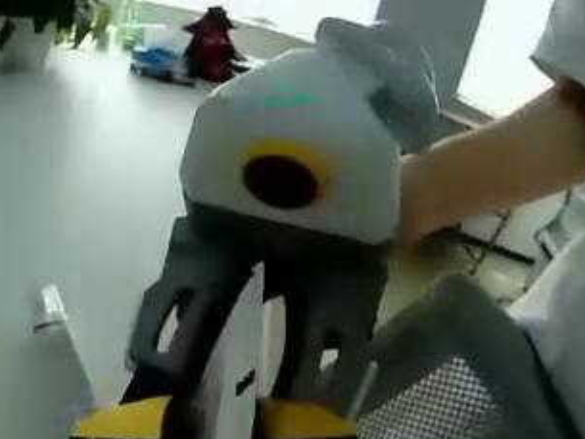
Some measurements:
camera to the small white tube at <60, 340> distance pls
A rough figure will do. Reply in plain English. The depth of the small white tube at <60, 340> is 22 cm.
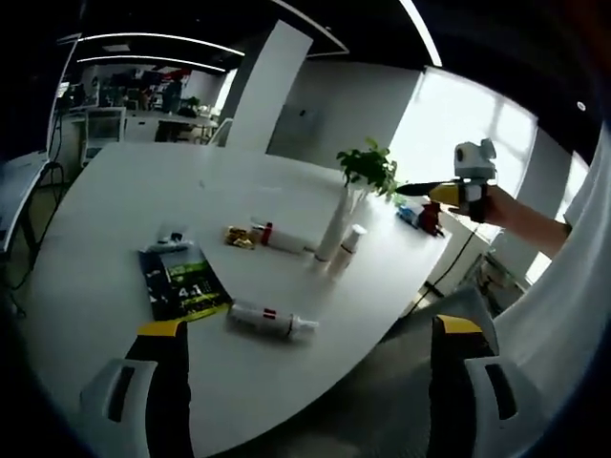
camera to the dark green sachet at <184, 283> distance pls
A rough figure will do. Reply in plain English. The depth of the dark green sachet at <184, 283> is 25 cm.
